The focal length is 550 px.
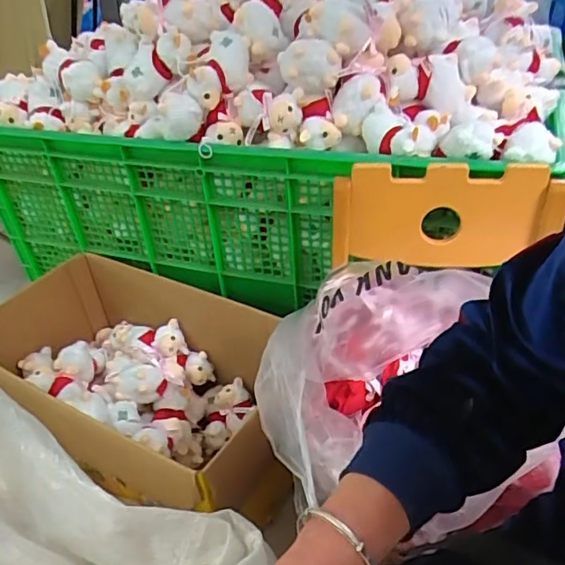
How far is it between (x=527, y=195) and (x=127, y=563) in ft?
2.174

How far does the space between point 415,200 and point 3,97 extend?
72.2cm

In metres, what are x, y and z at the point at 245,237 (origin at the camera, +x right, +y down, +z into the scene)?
(-0.062, -0.074, 0.920)

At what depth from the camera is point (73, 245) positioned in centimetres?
106.5

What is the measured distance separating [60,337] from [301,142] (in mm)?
610

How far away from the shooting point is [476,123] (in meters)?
0.726

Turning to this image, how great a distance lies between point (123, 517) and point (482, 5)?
1.036 m

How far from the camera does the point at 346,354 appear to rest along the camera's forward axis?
2.326 ft

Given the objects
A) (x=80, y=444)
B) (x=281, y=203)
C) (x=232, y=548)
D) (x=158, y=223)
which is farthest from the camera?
(x=158, y=223)

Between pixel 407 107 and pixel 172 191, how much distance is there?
1.266 ft

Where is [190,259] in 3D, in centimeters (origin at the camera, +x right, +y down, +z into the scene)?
(-16.6, -4.0, 98.6)

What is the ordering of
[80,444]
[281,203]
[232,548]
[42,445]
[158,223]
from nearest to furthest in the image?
1. [232,548]
2. [42,445]
3. [80,444]
4. [281,203]
5. [158,223]

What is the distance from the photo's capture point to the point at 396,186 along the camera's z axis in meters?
0.712

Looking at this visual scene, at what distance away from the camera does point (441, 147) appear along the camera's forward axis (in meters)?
0.750

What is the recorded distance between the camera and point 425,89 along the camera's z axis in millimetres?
806

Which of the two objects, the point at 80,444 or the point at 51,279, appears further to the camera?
the point at 51,279

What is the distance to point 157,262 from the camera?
101.6 centimetres

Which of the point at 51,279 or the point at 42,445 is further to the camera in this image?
the point at 51,279

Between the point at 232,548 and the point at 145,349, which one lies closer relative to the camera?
the point at 232,548

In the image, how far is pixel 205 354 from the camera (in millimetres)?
1010

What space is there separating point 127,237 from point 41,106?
258 millimetres

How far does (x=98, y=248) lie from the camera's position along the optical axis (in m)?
1.051

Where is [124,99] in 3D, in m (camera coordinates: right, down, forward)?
(-0.254, -0.293, 0.894)
